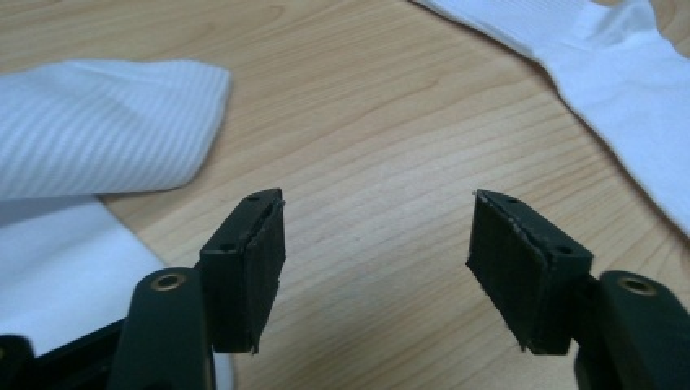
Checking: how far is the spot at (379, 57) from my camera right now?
19.3 centimetres

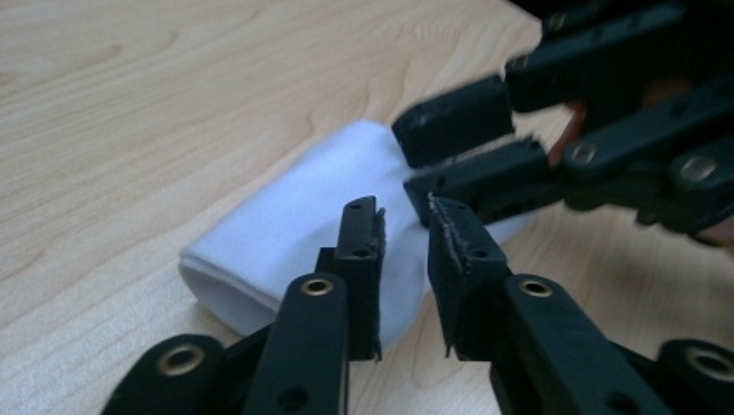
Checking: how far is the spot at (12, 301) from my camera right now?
11.9 centimetres

